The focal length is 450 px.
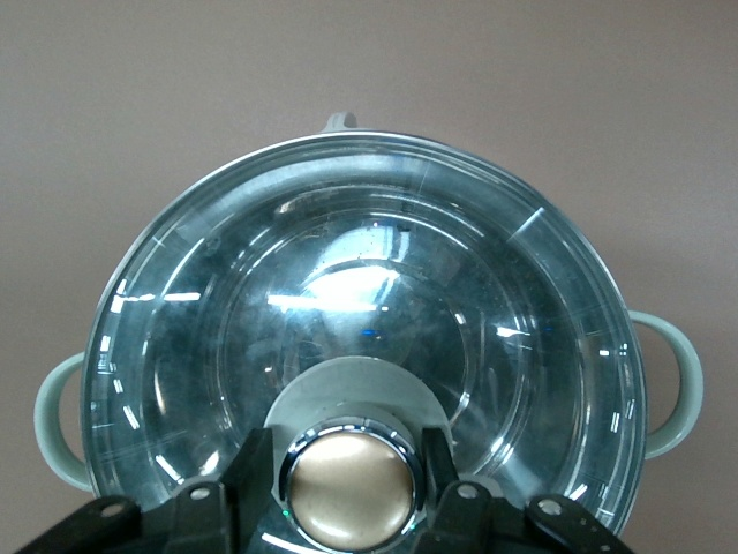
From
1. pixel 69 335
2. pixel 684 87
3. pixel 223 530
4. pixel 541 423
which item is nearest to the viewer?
pixel 223 530

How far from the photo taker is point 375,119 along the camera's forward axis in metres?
0.318

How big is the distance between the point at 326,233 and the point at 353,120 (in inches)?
5.82

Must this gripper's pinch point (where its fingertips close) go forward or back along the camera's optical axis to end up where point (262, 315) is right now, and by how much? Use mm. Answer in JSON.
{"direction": "forward", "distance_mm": 39}

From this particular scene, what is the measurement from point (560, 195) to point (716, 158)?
11.1 cm

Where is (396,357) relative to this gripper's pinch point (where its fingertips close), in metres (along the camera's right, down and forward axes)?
(0.021, -0.028, 0.040)

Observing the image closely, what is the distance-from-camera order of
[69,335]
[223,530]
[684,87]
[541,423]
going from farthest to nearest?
[69,335]
[684,87]
[541,423]
[223,530]

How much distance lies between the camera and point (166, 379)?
199mm

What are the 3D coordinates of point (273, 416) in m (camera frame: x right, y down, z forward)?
(-0.035, 0.047, 0.157)

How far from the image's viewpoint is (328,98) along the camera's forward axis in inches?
12.51

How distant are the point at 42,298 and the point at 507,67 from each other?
1.253 ft

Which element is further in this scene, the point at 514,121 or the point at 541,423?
the point at 514,121

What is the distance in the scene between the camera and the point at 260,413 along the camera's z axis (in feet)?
0.678

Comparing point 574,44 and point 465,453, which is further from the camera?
point 574,44

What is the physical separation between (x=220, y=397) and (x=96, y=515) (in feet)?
0.341

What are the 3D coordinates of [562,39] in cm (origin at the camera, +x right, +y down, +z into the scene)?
(13.3, -17.0, 31.1)

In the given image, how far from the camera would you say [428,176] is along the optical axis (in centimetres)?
18.0

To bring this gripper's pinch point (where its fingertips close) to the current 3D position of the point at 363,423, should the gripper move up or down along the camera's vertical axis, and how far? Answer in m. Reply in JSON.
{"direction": "up", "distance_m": 0.019}

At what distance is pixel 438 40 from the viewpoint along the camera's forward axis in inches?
12.34

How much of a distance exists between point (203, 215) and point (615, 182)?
0.279m

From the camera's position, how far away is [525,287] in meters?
0.193

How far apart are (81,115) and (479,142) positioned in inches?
11.42

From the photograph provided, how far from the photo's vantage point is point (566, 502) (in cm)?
10.7

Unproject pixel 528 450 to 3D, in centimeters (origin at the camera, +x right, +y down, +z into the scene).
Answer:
(7.1, 7.7, 20.2)

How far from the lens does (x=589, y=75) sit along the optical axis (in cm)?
31.2

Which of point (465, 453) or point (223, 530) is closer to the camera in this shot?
point (223, 530)

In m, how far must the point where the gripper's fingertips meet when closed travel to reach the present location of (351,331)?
0.054
